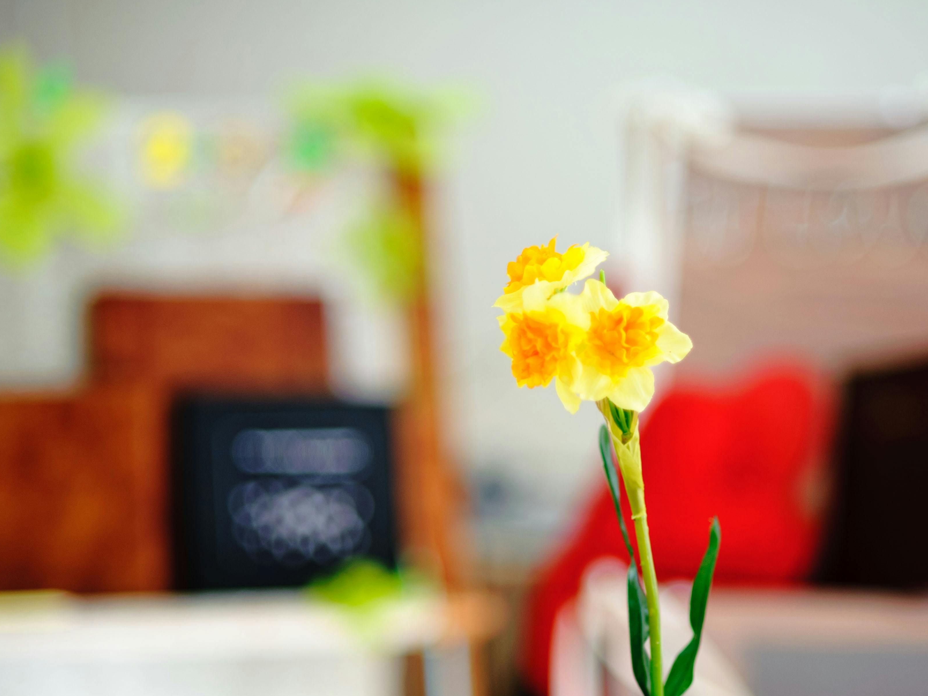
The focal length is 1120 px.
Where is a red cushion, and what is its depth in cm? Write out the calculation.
Position in the image: (703, 483)
Endpoints: (523, 650), (825, 402)
Size in pixels = sqrt((825 - 523)**2 + (650 - 402)**2) = 391 px
Real size ~ 41.6 cm
Distance = focal length * real size / size in pixels = 1120 * 41.6 / 391 = 119.2 cm
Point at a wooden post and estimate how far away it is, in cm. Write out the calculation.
Position in the image: (424, 427)
Endpoints: (409, 172), (446, 585)
Size in pixels = sqrt((446 - 409)**2 + (585 - 172)**2) = 415 px
Real size ~ 40.9 cm
Distance = focal length * real size / size in pixels = 1120 * 40.9 / 415 = 110.4 cm
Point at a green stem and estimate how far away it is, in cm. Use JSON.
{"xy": [652, 599], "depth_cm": 46.2}
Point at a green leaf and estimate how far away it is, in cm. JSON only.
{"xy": [633, 574], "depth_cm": 47.2}
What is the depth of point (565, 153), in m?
1.63
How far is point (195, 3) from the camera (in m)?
1.58
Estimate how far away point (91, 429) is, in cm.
105.1
